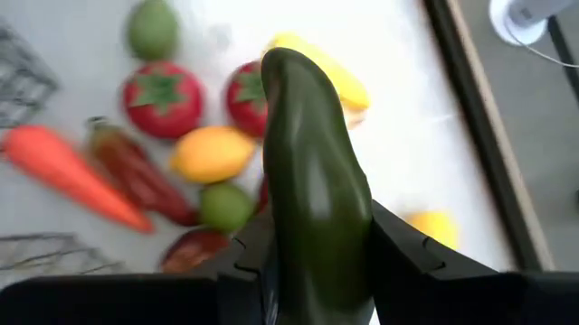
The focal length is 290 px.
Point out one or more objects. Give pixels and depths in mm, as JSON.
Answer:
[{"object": "dark green cucumber", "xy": [312, 162], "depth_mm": 83}, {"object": "carrot", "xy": [63, 171], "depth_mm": 258}, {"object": "lemon", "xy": [213, 153], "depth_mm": 261}]

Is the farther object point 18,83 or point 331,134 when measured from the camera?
point 18,83

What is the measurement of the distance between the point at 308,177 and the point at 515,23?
5.952ft

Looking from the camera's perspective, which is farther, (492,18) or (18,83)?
(492,18)

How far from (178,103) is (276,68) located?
0.184 metres

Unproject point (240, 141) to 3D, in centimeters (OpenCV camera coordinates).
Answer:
(-4.9, -2.1, 27.2)

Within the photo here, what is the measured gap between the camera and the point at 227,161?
0.868 feet

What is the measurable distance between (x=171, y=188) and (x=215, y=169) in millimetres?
49

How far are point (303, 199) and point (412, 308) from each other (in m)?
0.037

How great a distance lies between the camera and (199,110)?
10.41 inches

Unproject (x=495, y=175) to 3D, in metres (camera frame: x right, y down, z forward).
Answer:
(0.241, 0.013, 0.346)

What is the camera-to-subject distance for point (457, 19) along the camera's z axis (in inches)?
13.67

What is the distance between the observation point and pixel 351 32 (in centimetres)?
34.3

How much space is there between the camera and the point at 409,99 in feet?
1.132

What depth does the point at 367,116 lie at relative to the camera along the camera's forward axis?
13.22 inches

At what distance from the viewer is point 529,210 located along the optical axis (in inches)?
13.35

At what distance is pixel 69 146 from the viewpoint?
26.7 centimetres

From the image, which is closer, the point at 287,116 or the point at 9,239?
the point at 287,116
